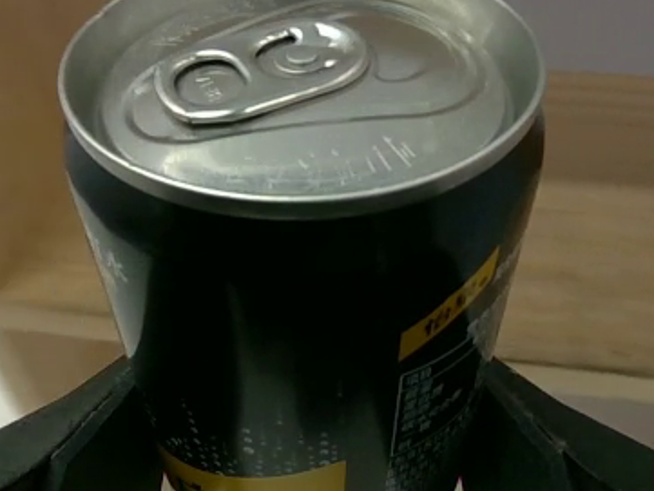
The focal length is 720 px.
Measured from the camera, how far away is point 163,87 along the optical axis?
0.264 feet

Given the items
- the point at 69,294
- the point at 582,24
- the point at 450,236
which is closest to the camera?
the point at 450,236

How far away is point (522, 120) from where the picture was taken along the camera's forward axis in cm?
7.8

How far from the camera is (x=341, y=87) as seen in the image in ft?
0.265

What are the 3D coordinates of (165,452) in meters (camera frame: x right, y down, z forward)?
(-0.026, 0.033, 0.112)

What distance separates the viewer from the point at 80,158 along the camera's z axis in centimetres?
7.5

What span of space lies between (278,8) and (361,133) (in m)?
0.028

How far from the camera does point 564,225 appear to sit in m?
0.288

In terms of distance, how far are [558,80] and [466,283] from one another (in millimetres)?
324

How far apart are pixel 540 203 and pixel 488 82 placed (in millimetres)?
227

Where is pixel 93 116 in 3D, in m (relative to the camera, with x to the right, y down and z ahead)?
(-0.026, -0.014, 0.078)

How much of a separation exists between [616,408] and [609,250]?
0.744ft

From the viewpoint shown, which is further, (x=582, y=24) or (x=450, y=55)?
(x=582, y=24)

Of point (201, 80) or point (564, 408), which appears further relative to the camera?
point (564, 408)

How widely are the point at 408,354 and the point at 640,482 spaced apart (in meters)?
0.028

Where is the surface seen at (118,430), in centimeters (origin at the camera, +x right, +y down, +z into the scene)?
(-3.2, 2.8, 10.8)

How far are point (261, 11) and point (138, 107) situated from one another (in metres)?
0.024

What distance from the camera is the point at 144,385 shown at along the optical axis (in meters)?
0.099

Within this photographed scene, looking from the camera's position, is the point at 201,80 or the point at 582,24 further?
the point at 582,24

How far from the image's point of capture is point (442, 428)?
10.1cm

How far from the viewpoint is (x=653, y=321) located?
249 millimetres

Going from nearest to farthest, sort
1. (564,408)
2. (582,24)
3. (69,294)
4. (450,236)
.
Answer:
(450,236), (564,408), (69,294), (582,24)

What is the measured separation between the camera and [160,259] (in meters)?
0.073
